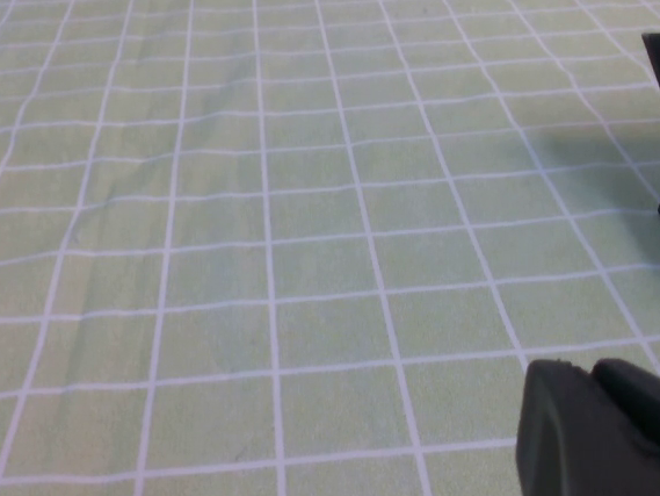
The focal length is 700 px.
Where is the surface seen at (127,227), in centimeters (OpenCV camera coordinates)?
(-10.2, -1.0, 34.9)

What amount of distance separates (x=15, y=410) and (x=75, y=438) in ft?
0.097

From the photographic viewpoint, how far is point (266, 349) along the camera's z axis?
28.5 cm

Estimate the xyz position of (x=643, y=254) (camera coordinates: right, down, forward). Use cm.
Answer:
(14.1, 0.3, 32.4)

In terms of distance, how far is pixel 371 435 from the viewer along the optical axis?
0.253m

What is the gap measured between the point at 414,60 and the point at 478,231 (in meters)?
0.181

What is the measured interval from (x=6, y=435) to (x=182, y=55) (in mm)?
313

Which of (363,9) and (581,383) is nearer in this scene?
(581,383)

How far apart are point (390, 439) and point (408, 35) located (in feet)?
1.109

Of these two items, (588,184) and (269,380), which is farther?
(588,184)

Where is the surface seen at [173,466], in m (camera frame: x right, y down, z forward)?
(-0.055, 0.077, 0.245)

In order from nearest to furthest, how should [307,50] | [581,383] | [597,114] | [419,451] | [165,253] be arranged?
[581,383] < [419,451] < [165,253] < [597,114] < [307,50]

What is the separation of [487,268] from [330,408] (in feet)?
0.342

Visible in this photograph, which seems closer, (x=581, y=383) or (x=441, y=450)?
(x=581, y=383)

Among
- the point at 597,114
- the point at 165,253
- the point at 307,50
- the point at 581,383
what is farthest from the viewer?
the point at 307,50

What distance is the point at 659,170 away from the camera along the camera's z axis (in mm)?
374

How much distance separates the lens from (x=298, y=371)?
0.277 m

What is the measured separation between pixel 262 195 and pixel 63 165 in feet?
0.390

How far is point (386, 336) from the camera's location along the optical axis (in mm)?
289

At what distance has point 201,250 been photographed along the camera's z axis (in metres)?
0.334

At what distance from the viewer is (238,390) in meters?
0.270

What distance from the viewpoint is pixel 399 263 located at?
323mm

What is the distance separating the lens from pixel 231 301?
0.307 meters
